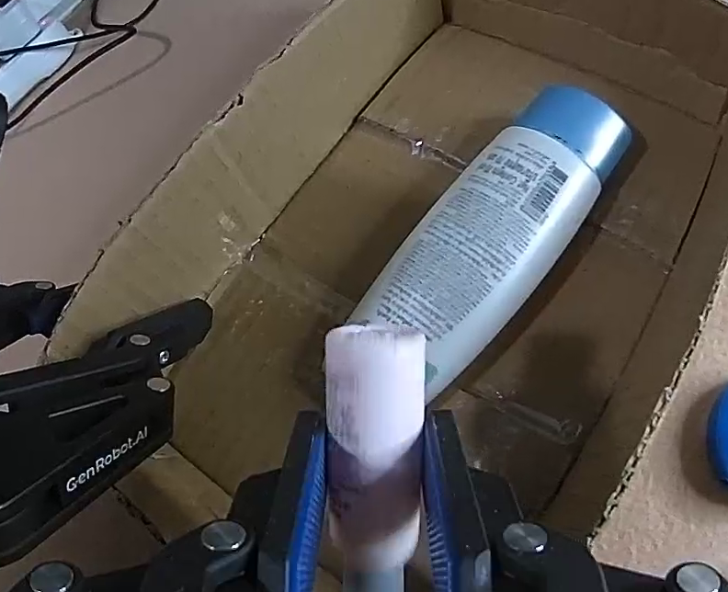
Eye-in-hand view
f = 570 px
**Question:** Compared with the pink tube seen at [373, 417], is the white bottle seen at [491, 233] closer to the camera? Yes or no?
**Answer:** no

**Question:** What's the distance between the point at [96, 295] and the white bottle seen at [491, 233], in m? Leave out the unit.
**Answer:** 0.137

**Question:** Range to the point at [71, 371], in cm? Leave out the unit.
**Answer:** 14.8

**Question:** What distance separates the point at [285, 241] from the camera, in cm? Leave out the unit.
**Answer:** 23.7

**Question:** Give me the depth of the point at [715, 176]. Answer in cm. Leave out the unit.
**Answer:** 19.3

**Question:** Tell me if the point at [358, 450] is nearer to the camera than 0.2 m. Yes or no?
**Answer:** yes

